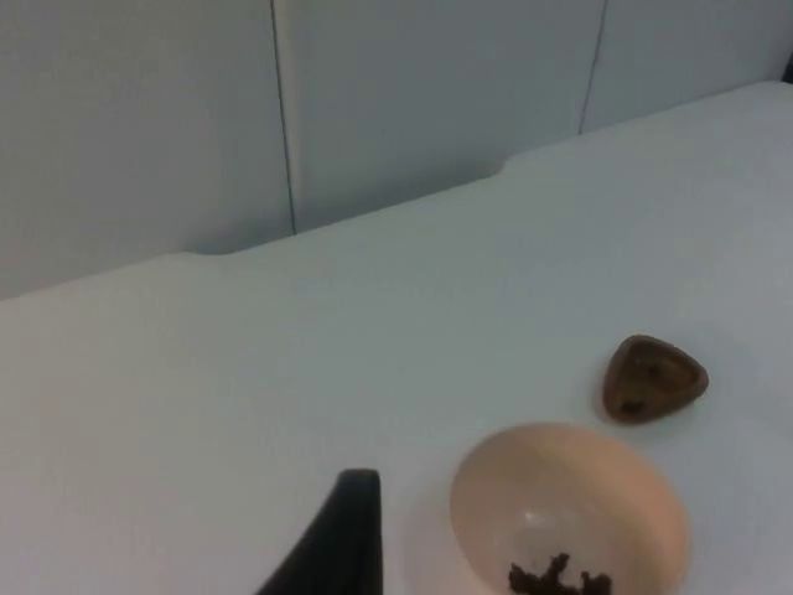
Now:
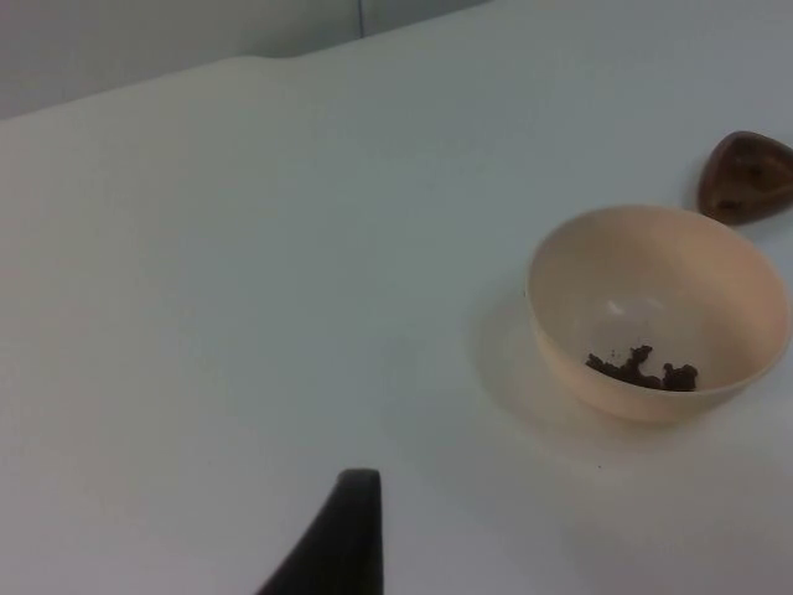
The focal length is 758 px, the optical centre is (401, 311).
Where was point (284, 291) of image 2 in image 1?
[215, 506]
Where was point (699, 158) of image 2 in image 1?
[603, 355]
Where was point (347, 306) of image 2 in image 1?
[278, 520]
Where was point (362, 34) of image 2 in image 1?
[293, 231]
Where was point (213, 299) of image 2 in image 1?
[144, 517]
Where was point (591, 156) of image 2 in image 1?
[507, 354]
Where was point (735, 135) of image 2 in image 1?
[634, 339]
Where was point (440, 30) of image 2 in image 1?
[367, 226]
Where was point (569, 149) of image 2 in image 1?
[486, 346]
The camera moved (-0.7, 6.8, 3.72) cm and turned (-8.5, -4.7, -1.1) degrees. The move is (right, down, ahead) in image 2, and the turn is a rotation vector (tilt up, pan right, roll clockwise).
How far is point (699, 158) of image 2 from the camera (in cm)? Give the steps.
Same point in image 1: (603, 355)
Lens distortion: small
With the camera's turn undone = (603, 355) rotated by (8.5, 4.7, 1.1) degrees = (672, 247)
Disparity in y = 247 - 158 = 89 px
Pixels from centre = 247 - 311 = -64 px
Depth = (focal length * move down - pixels from centre * move ahead) / disparity = (758 * 6.8 - (-64) * 3.72) / 89 = (5154.4 - (-238.08)) / 89 = 5392.48 / 89 = 60.6 cm
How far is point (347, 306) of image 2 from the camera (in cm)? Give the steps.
Same point in image 1: (278, 520)
Lens distortion: small
With the camera's turn undone = (278, 520) rotated by (8.5, 4.7, 1.1) degrees = (341, 400)
Disparity in y = 400 - 306 = 94 px
Pixels from centre = 400 - 311 = 89 px
Depth = (focal length * move down - pixels from centre * move ahead) / disparity = (758 * 6.8 - 89 * 3.72) / 94 = (5154.4 - 331.08) / 94 = 4823.32 / 94 = 51.3 cm
